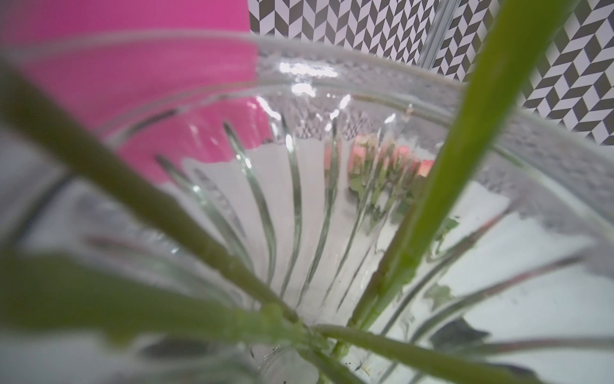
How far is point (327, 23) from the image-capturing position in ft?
1.260

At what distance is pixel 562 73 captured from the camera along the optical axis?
0.595m

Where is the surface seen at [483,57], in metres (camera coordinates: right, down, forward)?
(0.056, -0.042, 0.070)

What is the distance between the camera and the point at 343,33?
16.33 inches

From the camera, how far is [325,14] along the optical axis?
1.226ft

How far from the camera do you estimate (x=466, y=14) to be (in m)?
0.552

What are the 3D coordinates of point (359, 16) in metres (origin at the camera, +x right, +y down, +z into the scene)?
(0.092, -0.328, 0.423)

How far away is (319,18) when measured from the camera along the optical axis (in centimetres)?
37.0

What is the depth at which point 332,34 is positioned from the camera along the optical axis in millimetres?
399

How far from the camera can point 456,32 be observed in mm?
580

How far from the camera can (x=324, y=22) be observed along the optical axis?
37.9cm

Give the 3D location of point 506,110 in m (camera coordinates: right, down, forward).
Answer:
(0.057, -0.023, 0.064)
